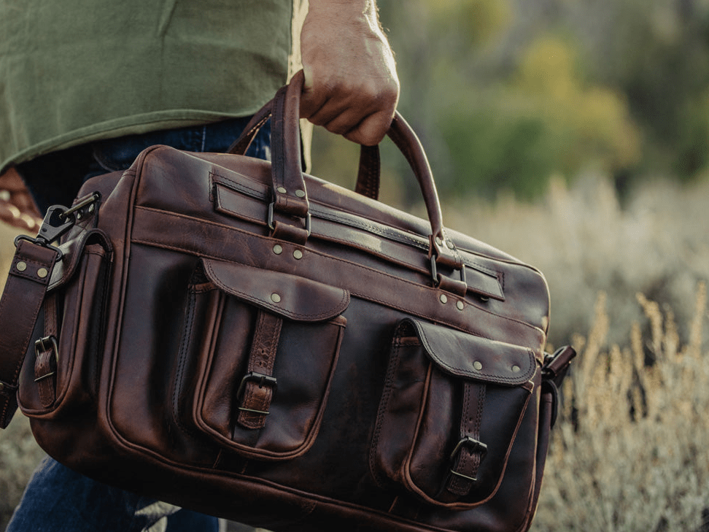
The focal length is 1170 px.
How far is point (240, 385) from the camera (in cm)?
101.6
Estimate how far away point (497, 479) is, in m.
1.139
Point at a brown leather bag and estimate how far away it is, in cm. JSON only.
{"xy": [281, 349], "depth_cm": 104.1}
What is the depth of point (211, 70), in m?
1.132
